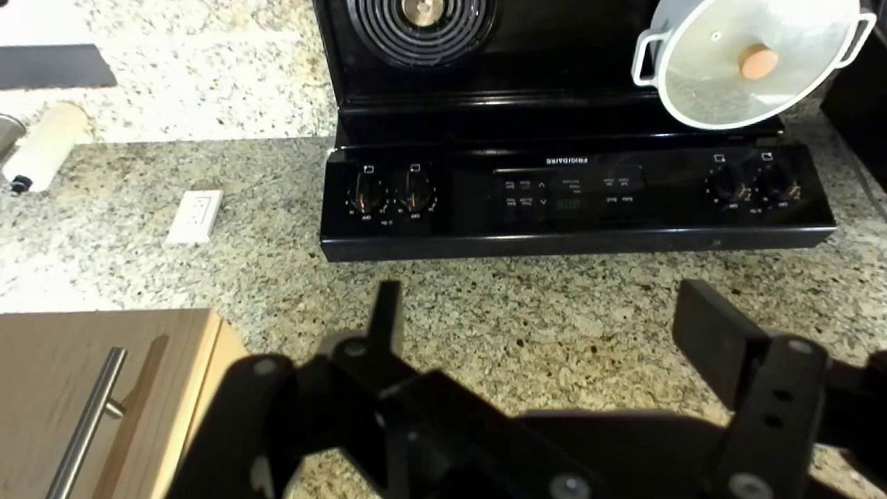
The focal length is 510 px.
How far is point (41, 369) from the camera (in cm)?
40.0
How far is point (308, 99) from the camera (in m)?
0.958
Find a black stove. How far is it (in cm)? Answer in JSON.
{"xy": [509, 154], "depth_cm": 86.1}
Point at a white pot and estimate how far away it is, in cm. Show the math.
Location: (814, 32)
Opposite edges: (633, 64), (848, 64)
Apparent size = 848 − 633 = 215 px
Real size ≈ 32.2 cm
Distance = focal length × real size ÷ apparent size = 510 × 32.2 ÷ 215 = 76.4 cm
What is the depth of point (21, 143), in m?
0.990
